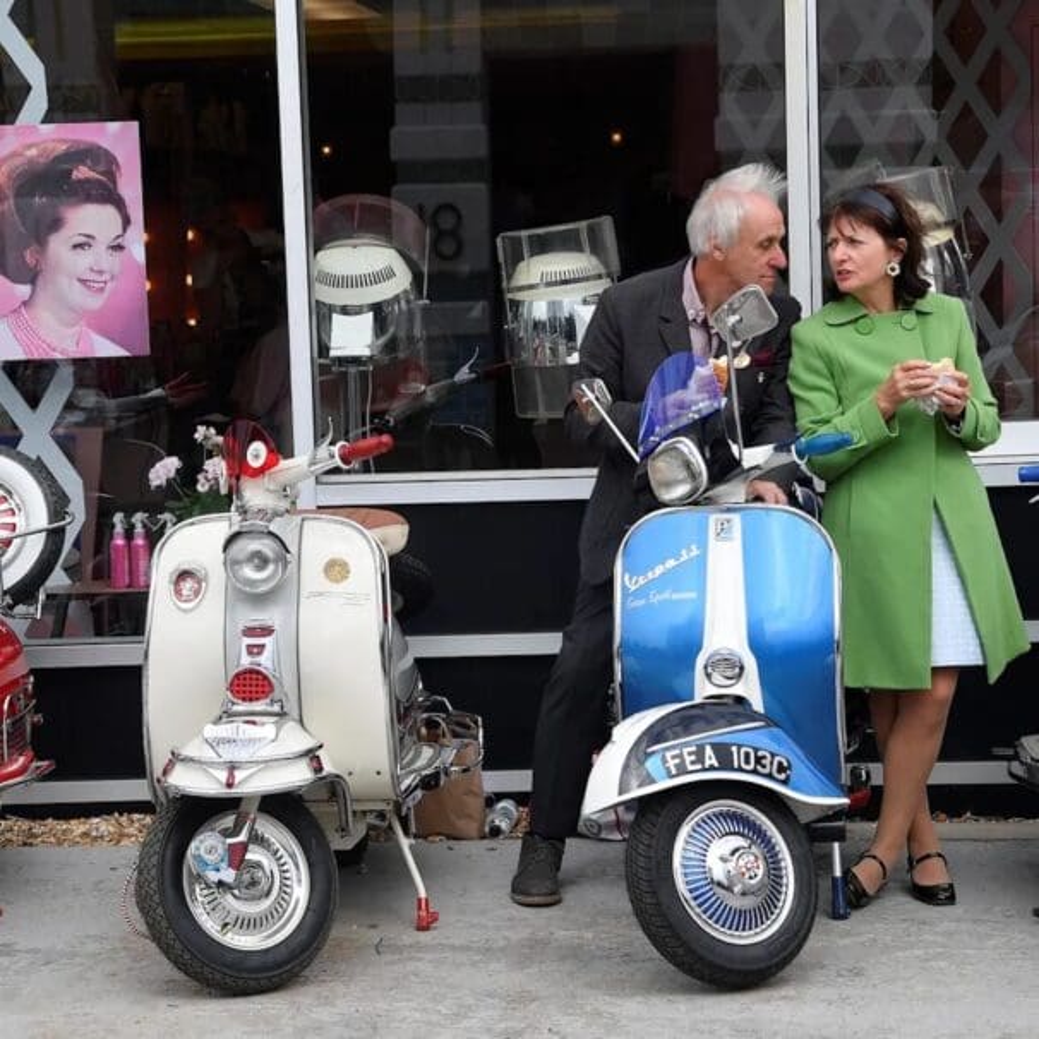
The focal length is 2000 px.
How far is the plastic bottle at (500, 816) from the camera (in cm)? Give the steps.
Edges: (502, 798), (502, 838)
Physical size ~ 10.9 cm
Size in pixels = 838 - 798 = 40 px
Depth = focal length * physical size / size in pixels = 2000 * 10.9 / 40 = 545.0 cm
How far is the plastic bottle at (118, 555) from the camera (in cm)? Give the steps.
Edges: (118, 512), (120, 590)
Physical size ~ 22.7 cm
Size in pixels = sqrt((120 - 118)**2 + (590 - 512)**2) = 78 px
Depth = focal length * physical size / size in pixels = 2000 * 22.7 / 78 = 582.1 cm
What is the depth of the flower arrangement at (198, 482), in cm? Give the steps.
Edges: (196, 426), (196, 515)
Physical size ~ 26.0 cm
Size in pixels = 515 - 426 = 89 px
Depth = focal length * physical size / size in pixels = 2000 * 26.0 / 89 = 584.3 cm
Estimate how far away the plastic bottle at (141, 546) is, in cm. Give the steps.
Edges: (140, 512), (140, 590)
Physical size ~ 22.6 cm
Size in pixels = 590 - 512 = 78 px
Depth = focal length * physical size / size in pixels = 2000 * 22.6 / 78 = 579.5 cm
